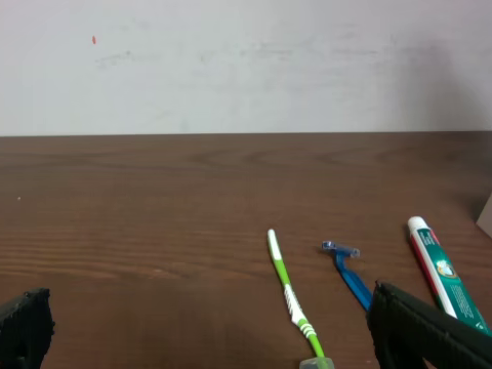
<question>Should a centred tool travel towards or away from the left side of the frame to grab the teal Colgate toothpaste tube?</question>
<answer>Away from</answer>
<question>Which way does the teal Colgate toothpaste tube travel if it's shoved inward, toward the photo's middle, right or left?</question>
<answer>Left</answer>
